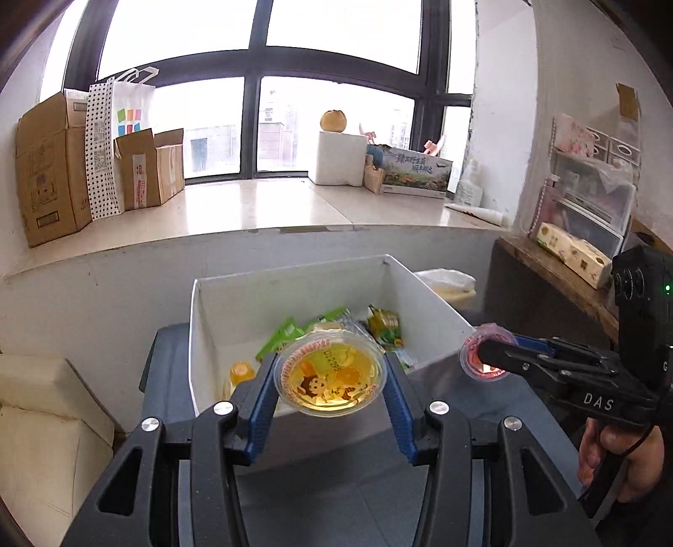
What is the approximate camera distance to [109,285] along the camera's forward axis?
359mm

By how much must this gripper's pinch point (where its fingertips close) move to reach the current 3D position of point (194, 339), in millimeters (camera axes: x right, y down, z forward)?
(-135, 13, 97)

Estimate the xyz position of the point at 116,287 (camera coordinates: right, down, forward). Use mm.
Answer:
(-413, -7, 368)

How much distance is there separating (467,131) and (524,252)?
21.69 inches

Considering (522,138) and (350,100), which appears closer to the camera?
(522,138)

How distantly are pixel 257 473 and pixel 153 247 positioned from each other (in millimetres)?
386

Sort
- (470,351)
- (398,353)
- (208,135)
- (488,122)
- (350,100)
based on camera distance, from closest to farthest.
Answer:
(470,351) < (398,353) < (488,122) < (208,135) < (350,100)

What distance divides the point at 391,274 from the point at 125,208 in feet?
2.29

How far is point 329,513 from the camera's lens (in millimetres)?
186

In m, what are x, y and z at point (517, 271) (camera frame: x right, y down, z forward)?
(0.683, -0.073, 0.773)

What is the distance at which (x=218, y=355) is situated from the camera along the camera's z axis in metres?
0.34

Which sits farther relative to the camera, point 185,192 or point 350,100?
point 350,100

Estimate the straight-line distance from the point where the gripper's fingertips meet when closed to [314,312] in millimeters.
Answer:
264

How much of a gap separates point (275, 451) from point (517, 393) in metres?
0.37

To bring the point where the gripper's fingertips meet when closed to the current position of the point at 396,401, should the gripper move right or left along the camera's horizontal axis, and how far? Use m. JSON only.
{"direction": "right", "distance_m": 0.024}

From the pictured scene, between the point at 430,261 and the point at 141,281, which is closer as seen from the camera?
the point at 141,281

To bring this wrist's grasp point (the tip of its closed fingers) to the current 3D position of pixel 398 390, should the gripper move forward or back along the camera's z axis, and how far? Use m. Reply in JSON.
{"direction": "back", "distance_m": 0.042}

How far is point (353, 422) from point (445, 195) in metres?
0.91

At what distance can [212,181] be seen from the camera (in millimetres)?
789

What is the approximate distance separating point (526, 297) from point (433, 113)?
91.2cm

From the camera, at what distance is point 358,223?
0.49 metres

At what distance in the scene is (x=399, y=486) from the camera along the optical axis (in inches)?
8.37

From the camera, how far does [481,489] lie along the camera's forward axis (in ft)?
0.64

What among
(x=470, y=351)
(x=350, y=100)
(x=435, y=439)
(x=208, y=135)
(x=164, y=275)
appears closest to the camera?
(x=435, y=439)

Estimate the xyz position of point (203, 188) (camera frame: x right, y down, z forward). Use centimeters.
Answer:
(-40.5, -32.5, 70.1)

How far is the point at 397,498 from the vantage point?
20.1 centimetres

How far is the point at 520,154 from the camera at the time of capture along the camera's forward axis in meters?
0.55
